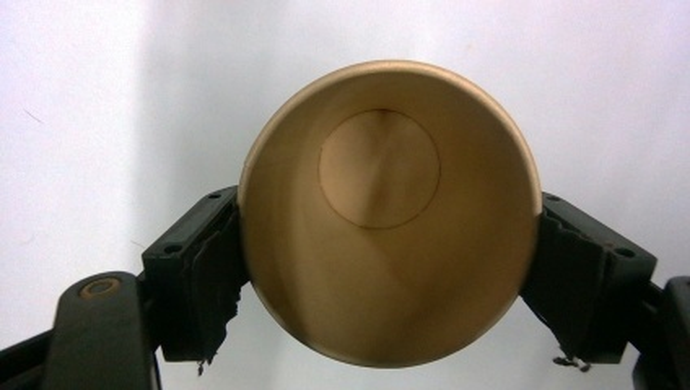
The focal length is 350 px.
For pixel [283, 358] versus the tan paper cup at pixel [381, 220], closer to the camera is the tan paper cup at pixel [381, 220].
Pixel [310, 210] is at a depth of 0.132 meters.
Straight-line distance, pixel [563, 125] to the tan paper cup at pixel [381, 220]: 0.113 meters.
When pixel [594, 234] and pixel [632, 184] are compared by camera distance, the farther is pixel [632, 184].
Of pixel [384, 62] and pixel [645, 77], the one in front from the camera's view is pixel [384, 62].
